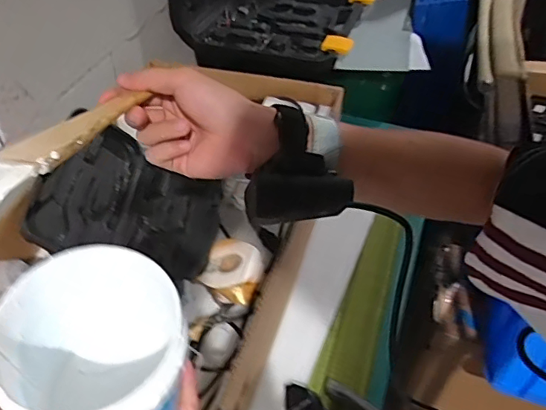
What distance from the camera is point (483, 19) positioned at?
137.9 centimetres

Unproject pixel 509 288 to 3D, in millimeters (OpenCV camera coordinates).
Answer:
(161, 56, 385)

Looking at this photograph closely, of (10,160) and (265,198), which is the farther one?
(265,198)

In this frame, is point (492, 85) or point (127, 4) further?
point (492, 85)

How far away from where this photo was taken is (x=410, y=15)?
47.70 inches

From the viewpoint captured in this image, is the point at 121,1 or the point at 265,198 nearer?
the point at 265,198

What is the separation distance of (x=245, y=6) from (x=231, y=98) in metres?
1.02

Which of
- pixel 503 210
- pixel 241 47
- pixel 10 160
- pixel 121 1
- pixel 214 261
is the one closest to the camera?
pixel 10 160

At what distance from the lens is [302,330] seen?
2.593 feet

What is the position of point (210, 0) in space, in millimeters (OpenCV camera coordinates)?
(-152, -496, 1165)

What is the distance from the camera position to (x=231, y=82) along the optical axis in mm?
901

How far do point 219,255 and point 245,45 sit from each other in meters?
0.50

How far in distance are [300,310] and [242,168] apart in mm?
479

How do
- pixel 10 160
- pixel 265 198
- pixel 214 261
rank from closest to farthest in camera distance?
1. pixel 10 160
2. pixel 265 198
3. pixel 214 261

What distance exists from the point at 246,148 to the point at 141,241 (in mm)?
413

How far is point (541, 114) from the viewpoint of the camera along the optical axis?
4.764 feet

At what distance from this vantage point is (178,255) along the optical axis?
2.327 feet

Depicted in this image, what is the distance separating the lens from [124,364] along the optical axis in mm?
397

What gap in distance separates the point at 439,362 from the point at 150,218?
720mm

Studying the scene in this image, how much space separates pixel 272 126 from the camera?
1.195 feet

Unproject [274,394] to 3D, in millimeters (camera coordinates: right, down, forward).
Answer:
(-2, 254, 703)

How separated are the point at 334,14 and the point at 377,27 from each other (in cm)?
10.7

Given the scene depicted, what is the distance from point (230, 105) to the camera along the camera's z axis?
1.172 feet
